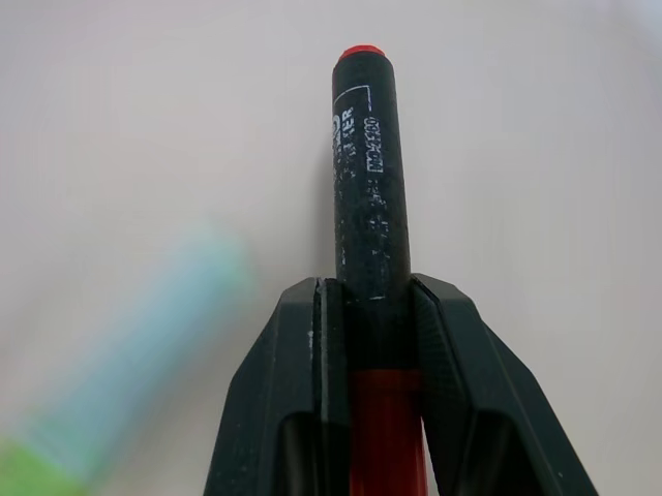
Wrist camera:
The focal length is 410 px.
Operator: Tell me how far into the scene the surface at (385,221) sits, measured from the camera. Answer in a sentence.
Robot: The range from the camera to the surface at (385,221) is 8.9 centimetres.
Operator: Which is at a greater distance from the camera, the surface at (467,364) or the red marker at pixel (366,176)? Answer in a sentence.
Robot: Between the surface at (467,364) and the red marker at pixel (366,176), the one lying at greater depth is the red marker at pixel (366,176).
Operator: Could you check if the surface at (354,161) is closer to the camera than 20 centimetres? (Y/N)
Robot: Y.
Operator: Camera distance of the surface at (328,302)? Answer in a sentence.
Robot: Measured from the camera, the surface at (328,302) is 7.8 centimetres away.
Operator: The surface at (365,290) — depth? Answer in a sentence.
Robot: The picture puts the surface at (365,290) at a depth of 8.4 centimetres.
